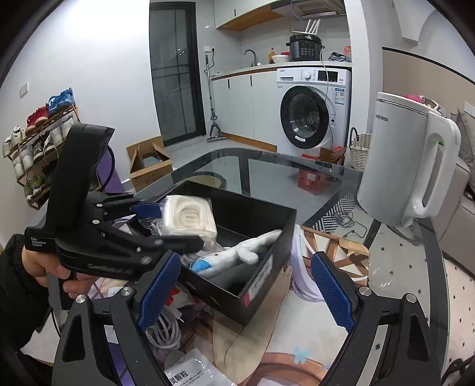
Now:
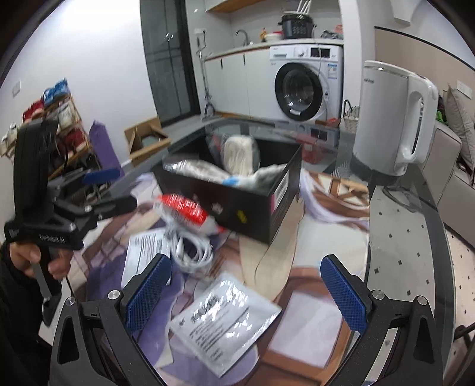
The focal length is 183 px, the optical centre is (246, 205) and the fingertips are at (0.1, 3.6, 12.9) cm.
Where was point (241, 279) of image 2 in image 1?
[210, 359]
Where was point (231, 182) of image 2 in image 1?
[203, 266]
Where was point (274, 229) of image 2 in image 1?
[251, 311]
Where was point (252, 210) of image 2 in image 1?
[225, 301]
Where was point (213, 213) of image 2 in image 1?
[187, 286]
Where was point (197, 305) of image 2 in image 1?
[166, 375]
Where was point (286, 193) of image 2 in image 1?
[270, 274]
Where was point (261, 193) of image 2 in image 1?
[232, 294]
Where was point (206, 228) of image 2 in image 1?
[177, 303]
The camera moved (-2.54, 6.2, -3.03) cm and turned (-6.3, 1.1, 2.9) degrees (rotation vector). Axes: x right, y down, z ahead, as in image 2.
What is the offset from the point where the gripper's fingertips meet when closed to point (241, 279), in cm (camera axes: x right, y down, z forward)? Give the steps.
In image 1: (210, 359)
Lens distortion: too large to triangulate
Depth ≈ 17.6 cm
Right of the camera ≈ -0.5 cm
Down from the camera ≈ 7.5 cm
Offset = (right, down, depth) - fingertips = (-0.5, 7.5, 17.6) - (0.1, 3.6, 12.9) = (-0.6, 3.9, 4.7) cm
Between the fingers? no
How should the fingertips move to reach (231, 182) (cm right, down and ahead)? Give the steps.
In image 1: (203, 266)
Lens distortion: small
Corrected for the turn = (203, 266) rotated by (6.3, -1.1, -2.9) degrees = (203, 247)
Parallax in y = 247 - 182 = 65 px
Pixels from centre = 247 - 205 = 42 px
Depth = (focal length * move down - pixels from centre * move ahead) / parallax = (183 * 6.2 - 42 * (-3.03)) / 65 = (1134.6 - (-127.26)) / 65 = 1261.86 / 65 = 19.4 cm
Right of the camera = (x - centre x) * depth / focal length = (231 - 246) * 19.4 / 183 = -1.6 cm
Down from the camera = (y - centre y) * depth / focal length = (182 - 205) * 19.4 / 183 = -2.4 cm
Offset = (right, down, depth) - fingertips = (-1.6, -2.4, 19.4) - (0.1, 3.6, 12.9) = (-1.7, -6.0, 6.5) cm
Between the fingers? no
